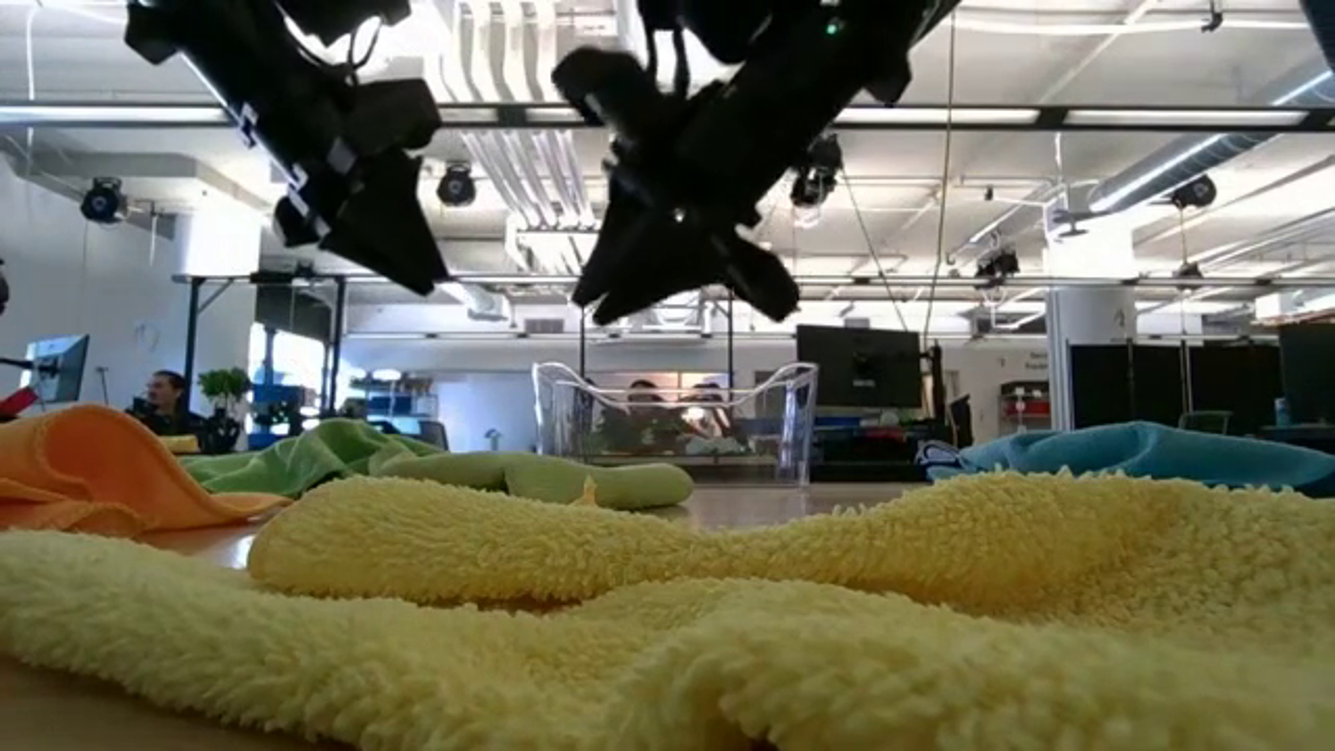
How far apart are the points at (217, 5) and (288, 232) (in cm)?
14.5
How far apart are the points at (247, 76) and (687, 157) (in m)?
0.268
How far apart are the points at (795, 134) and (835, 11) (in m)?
0.065
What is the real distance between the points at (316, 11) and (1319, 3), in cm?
58.8
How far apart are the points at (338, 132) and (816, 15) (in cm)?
25.7
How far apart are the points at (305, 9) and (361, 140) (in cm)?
12.7
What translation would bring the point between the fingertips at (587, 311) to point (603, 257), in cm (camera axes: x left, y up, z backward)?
-1.1, 2.8, 1.6
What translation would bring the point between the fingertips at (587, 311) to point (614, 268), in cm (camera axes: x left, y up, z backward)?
-1.7, 2.1, 2.3
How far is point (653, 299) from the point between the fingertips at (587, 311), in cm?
3.8
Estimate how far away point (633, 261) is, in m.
0.357
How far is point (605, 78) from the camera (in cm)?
29.8
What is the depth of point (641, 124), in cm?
31.1
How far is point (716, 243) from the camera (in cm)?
39.0
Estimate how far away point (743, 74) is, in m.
0.360
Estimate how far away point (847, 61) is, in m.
0.355
